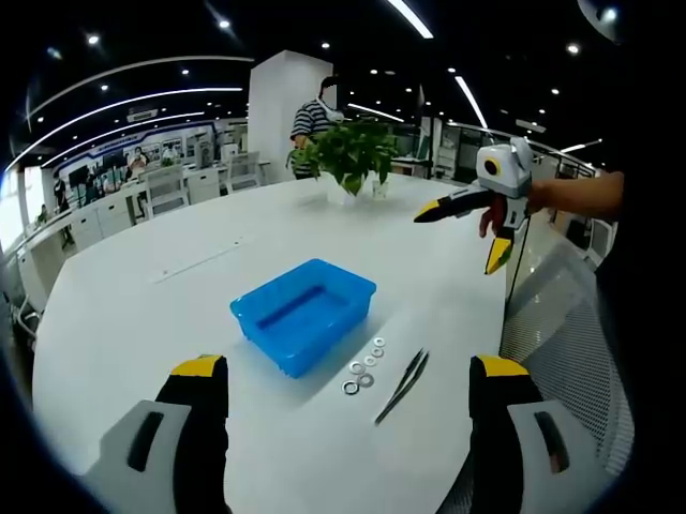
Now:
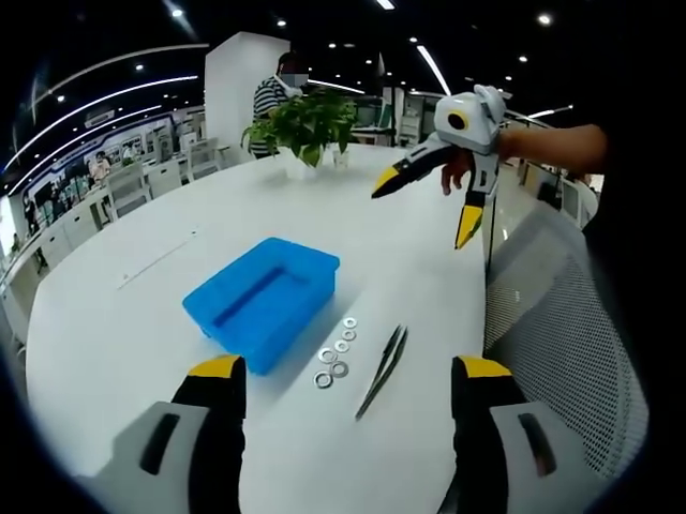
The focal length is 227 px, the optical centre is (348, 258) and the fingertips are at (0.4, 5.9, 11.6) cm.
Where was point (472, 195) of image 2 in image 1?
[502, 230]
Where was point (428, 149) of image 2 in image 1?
[468, 191]
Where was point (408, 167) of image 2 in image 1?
[449, 204]
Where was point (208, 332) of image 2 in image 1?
[248, 334]
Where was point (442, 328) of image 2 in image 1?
[460, 353]
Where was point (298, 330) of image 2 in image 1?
[332, 343]
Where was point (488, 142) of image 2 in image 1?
[516, 186]
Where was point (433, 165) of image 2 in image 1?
[473, 207]
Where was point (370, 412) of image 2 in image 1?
[388, 419]
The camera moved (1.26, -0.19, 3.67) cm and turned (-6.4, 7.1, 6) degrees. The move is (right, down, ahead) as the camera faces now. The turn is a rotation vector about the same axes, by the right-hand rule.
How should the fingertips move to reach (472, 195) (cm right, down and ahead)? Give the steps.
Match in image 1: (502, 230)
Lens distortion: too large to triangulate
Estimated depth ≈ 24.1 cm
Right of the camera ≈ 15.2 cm
Down from the camera ≈ -7.8 cm
Offset = (right, down, depth) - fingertips = (15.2, -7.8, 24.1) - (0.4, 5.9, 11.6) = (14.8, -13.7, 12.5) cm
Between the fingers? no
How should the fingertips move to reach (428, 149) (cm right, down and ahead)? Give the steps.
Match in image 1: (468, 191)
Lens distortion: too large to triangulate
Estimated depth ≈ 25.3 cm
Right of the camera ≈ 10.2 cm
Down from the camera ≈ -14.0 cm
Offset = (right, down, depth) - fingertips = (10.2, -14.0, 25.3) - (0.4, 5.9, 11.6) = (9.8, -19.9, 13.7) cm
Between the fingers? no
